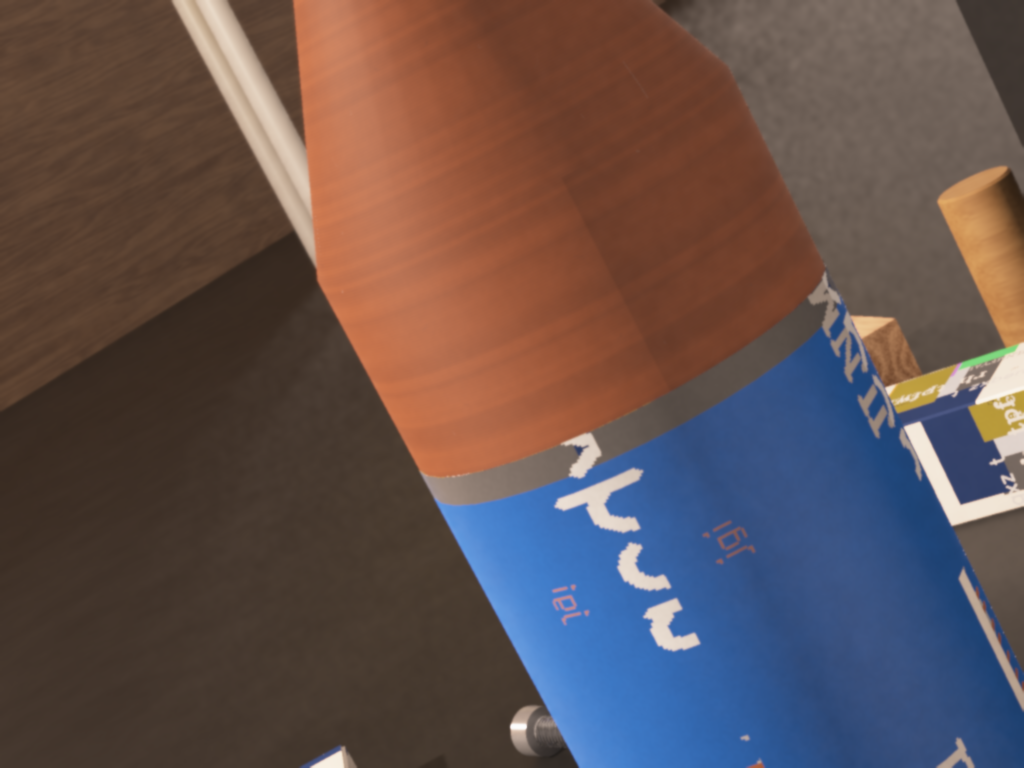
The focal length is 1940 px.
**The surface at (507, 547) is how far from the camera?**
0.307 m

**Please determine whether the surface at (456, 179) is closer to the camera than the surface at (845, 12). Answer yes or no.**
Yes

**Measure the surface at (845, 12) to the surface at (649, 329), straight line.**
2.117 m

